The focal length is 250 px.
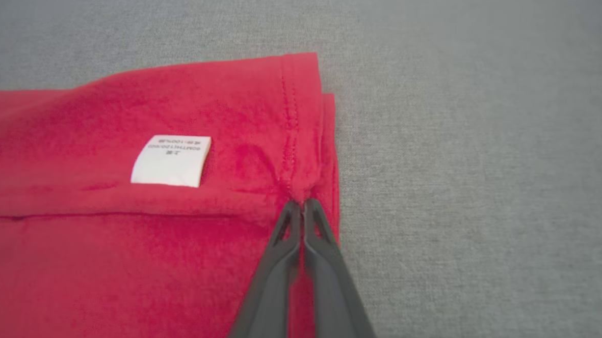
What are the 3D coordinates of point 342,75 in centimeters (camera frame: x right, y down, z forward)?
(2.3, -5.2, 14.4)

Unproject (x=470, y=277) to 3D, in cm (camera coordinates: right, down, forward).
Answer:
(6.9, 4.5, 9.9)

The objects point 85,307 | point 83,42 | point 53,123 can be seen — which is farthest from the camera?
point 83,42

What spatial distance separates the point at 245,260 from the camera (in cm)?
9.7

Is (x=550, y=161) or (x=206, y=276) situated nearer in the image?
(x=206, y=276)

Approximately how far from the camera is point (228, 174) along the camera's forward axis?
0.107 meters

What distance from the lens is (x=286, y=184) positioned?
100 mm

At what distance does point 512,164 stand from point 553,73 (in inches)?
2.91

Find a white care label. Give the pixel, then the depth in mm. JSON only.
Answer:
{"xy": [173, 160], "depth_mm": 104}

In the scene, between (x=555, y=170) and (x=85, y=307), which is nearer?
(x=85, y=307)

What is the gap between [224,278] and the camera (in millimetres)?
95

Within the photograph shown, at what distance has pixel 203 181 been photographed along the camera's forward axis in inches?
4.10

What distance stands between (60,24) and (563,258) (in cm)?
33.3

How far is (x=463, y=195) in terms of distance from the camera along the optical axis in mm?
114

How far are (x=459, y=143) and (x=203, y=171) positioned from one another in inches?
4.82

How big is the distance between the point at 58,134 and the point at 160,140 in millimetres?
55

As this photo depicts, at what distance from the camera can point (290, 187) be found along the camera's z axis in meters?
0.100

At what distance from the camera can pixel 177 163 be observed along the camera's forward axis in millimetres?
103
